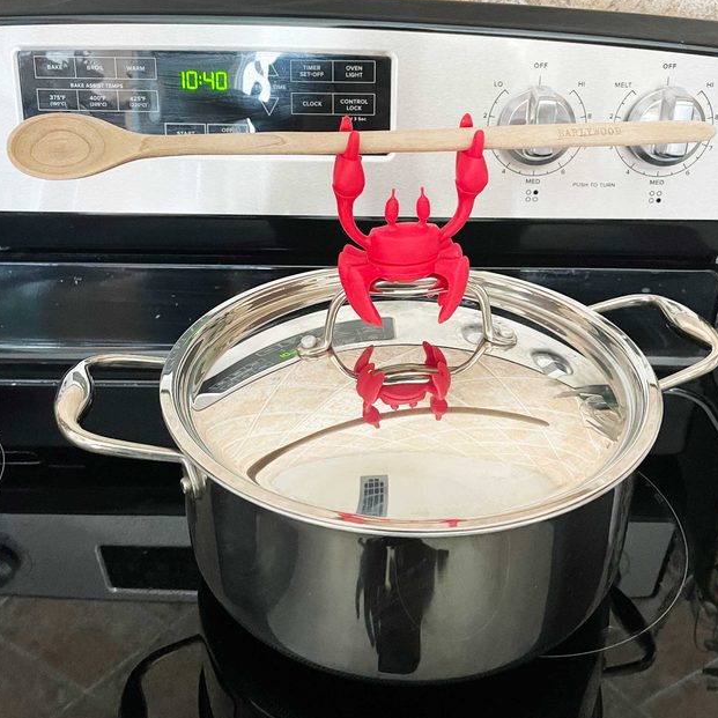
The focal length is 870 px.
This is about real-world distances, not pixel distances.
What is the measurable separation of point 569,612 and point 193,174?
1.29 ft

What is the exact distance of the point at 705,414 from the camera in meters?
0.65

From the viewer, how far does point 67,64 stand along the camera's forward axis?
0.59 m

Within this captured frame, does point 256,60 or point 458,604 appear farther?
point 256,60

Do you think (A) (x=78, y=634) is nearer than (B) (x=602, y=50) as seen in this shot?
Yes

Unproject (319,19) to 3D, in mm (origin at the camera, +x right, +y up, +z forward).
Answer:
(-26, 226, 581)

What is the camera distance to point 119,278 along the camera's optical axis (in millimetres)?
674

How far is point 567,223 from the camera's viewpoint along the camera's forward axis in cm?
64

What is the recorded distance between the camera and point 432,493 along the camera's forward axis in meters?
0.42

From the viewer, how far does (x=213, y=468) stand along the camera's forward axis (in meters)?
0.39

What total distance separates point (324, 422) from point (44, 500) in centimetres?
22

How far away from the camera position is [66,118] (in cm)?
48

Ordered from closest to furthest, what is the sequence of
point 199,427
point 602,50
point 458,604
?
1. point 458,604
2. point 199,427
3. point 602,50

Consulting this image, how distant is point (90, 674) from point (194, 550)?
0.26 feet

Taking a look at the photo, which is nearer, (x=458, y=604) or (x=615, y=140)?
(x=458, y=604)

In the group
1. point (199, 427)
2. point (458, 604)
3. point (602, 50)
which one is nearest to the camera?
point (458, 604)

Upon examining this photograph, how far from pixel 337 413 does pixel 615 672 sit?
7.9 inches

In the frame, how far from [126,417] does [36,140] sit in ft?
0.79

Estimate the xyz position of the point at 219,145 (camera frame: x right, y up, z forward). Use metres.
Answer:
(-0.08, 0.12, 0.47)

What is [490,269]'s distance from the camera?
2.18 ft

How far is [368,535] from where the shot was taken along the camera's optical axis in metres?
0.37

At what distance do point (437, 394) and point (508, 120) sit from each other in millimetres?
221

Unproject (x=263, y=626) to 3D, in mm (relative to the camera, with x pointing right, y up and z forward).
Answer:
(-47, -132, 428)
